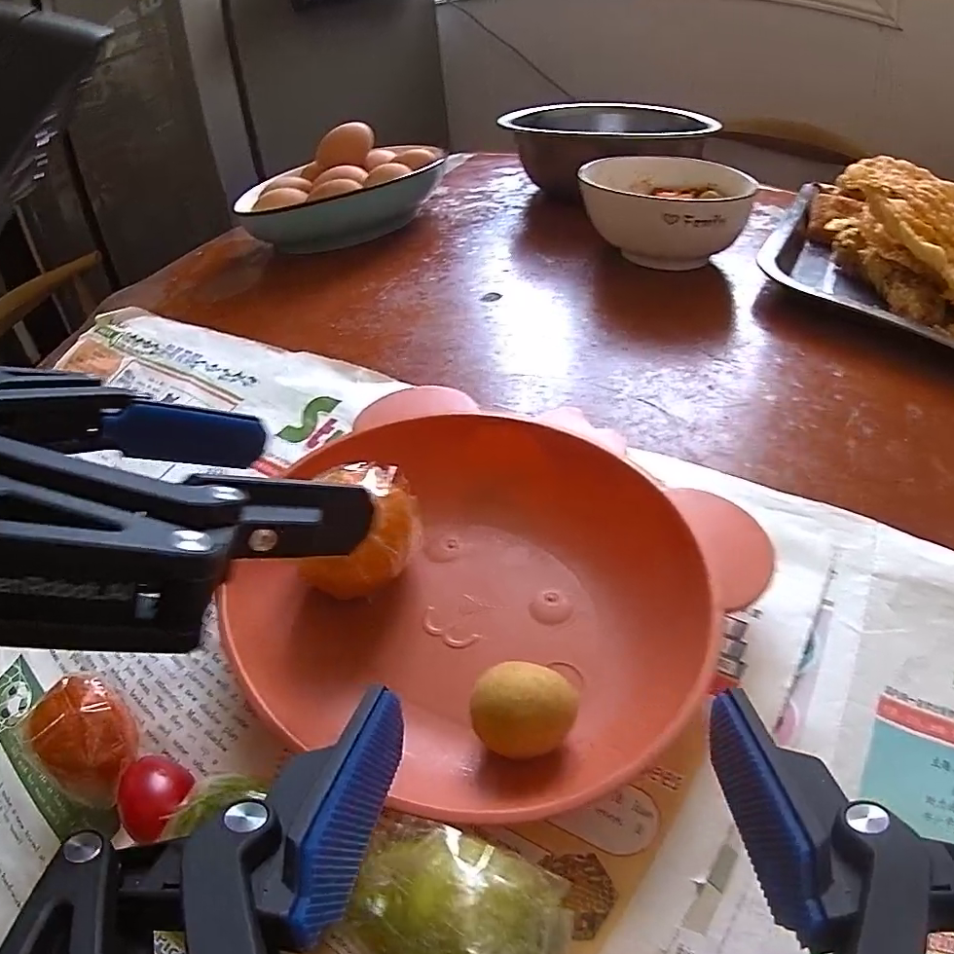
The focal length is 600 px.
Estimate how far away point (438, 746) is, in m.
0.158
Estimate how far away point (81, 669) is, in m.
0.175
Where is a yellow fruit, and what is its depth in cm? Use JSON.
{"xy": [522, 707], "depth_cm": 14.2}
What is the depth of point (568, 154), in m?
0.381
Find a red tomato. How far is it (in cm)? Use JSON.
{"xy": [153, 790], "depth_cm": 12.8}
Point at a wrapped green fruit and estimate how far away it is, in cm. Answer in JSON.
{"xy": [463, 923], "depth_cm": 9.8}
